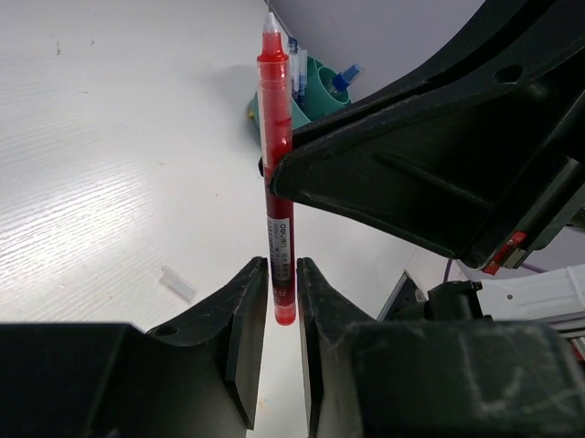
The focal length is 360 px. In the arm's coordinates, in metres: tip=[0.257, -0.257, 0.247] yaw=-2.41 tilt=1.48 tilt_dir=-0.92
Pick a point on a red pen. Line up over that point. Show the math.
Red pen: at (272, 61)
Spot straight below the gripper: (281, 263)
Gap right in the picture ≈ -0.048 m
Gap up in the picture ≈ 0.021 m
Picture right, in the arm's axes = (cos(yaw), sin(yaw)) = (cos(-2.41), sin(-2.41)) = (-0.744, -0.668)
Picture up, in the arm's axes = (-sin(yaw), cos(yaw)) = (0.668, -0.744)
Move = gap right × picture right + gap up × picture up = -0.048 × (-0.744, -0.668) + 0.021 × (0.668, -0.744) = (0.050, 0.016) m
Target = tip + move = (0.257, -0.257) + (0.050, 0.016) = (0.307, -0.241) m
Distance to move = √(0.050² + 0.016²) = 0.052 m
Lined up before the move (within 0.02 m)? 0.052 ≥ 0.02, so no
